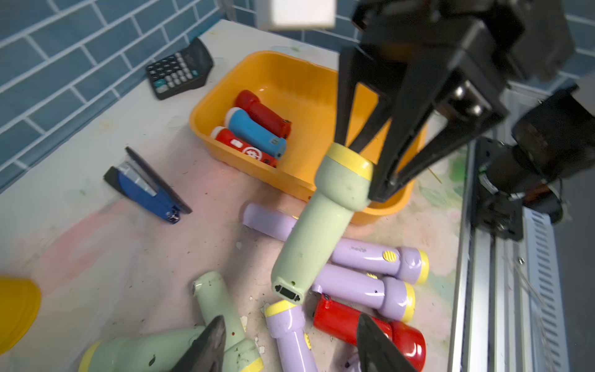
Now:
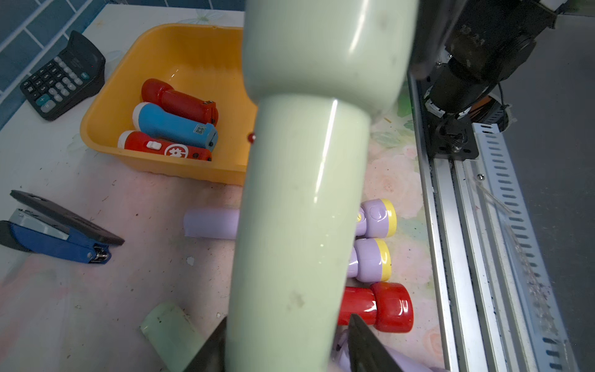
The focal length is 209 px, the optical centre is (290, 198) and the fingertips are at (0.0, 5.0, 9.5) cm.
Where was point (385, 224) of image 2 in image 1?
[416, 273]
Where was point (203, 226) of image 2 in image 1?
[259, 220]
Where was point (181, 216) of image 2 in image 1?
[240, 206]
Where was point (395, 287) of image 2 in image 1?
[413, 331]
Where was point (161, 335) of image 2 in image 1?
[208, 296]
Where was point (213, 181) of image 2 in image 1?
[273, 186]
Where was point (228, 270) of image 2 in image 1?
[268, 264]
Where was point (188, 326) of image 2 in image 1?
[227, 298]
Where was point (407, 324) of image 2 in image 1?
[417, 368]
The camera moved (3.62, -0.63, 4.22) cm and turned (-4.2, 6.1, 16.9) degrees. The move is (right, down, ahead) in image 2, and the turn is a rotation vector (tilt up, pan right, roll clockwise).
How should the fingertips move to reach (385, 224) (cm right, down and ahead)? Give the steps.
Same point in image 1: (416, 273)
Lens distortion: small, but non-square pixels can throw off triangulation
Estimated depth ≈ 23.5 cm
Right of the camera ≈ 10.7 cm
Down from the camera ≈ 2.7 cm
From the fingertips = (right, down, depth) - fingertips = (10.7, 2.7, 23.5) - (0.0, 5.0, 9.5) = (10.7, -2.3, 14.0) cm
Between the fingers? no
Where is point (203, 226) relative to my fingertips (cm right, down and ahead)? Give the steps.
Same point in image 1: (259, 220)
Lens distortion: small
With the camera's turn undone = (259, 220) rotated by (4.2, -6.1, -16.9) degrees = (242, 217)
Parallax in x = 242 - 203 = 39 px
Pixels from centre = 242 - 290 = -48 px
Depth = (focal length · move right - pixels from centre · move ahead) / parallax = (209 · 3.62 - (-48) · 4.22) / 39 = (756.58 - (-202.56)) / 39 = 959.14 / 39 = 24.6 cm
Right of the camera ≈ -10.3 cm
Down from the camera ≈ 3.0 cm
From the fingertips = (right, down, depth) - fingertips = (-10.3, 3.0, 24.6) - (0.0, 5.0, 9.5) = (-10.3, -2.0, 15.1) cm
Between the fingers? no
